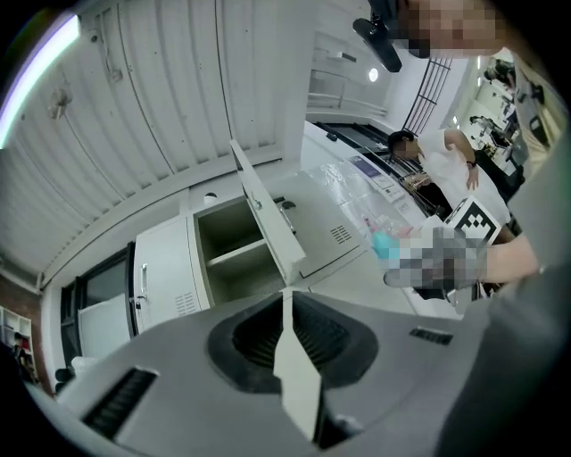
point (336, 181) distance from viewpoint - 31.1 in.
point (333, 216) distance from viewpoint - 21.1 in.
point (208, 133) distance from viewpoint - 42.8 in.
